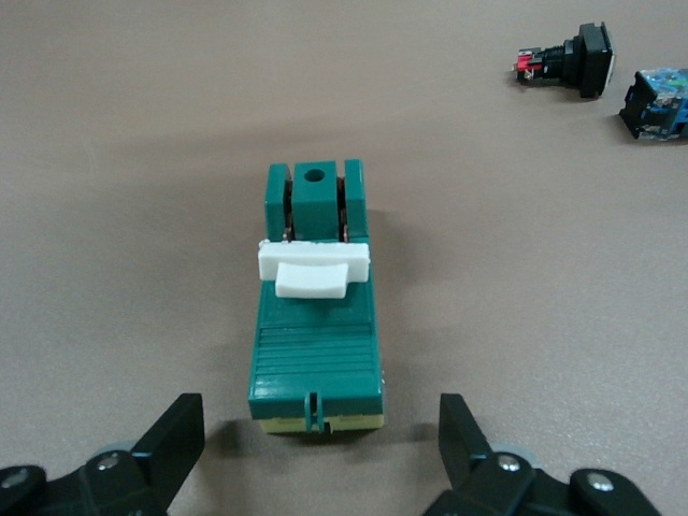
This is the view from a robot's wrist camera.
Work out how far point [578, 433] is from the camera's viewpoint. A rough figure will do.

Somewhere near 15 cm.

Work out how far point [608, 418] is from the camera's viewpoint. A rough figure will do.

Somewhere near 15 cm.

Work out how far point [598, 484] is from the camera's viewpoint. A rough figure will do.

Somewhere near 10 cm.

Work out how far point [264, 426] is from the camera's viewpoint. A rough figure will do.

Somewhere near 15 cm.

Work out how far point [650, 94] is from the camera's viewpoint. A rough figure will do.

Somewhere near 25 cm.

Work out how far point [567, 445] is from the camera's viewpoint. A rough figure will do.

Somewhere near 14 cm.

